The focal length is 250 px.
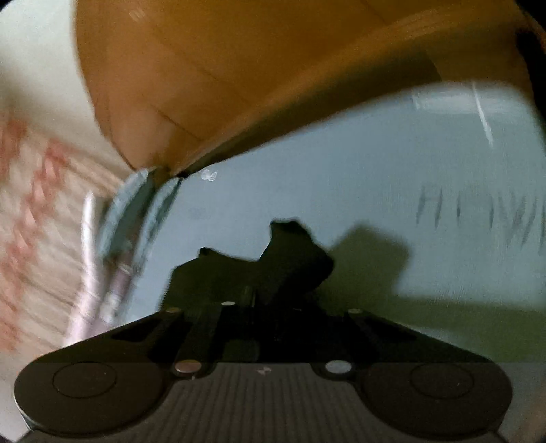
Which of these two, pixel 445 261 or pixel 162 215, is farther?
pixel 162 215

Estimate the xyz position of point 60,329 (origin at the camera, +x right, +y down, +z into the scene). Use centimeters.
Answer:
(-220.5, 101.2, 187.9)

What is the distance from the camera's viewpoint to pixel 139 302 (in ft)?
2.29

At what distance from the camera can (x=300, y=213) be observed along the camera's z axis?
24.8 cm

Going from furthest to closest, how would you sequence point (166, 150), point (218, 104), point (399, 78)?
point (166, 150), point (218, 104), point (399, 78)

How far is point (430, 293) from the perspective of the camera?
11.7 cm

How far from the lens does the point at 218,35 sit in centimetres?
24.5

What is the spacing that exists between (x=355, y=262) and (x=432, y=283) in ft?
0.20

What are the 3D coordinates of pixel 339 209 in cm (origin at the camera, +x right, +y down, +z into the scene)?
(6.0, -2.1, 20.6)

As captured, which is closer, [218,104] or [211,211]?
[218,104]

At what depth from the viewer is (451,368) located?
4.7 centimetres

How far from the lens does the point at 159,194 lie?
96.9 cm

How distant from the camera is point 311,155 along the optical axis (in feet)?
0.92

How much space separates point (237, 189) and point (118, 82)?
482 millimetres

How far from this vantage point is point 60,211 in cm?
188.5

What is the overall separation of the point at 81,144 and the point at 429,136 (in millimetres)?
2839

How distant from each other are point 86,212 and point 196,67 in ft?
2.69

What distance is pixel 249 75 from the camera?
0.979 feet

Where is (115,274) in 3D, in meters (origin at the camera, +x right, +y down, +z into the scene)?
(-0.645, 0.172, 0.934)

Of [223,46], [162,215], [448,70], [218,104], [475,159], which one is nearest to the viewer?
[475,159]

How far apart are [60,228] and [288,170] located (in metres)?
2.62

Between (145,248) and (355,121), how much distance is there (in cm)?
91.1

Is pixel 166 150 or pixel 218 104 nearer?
pixel 218 104
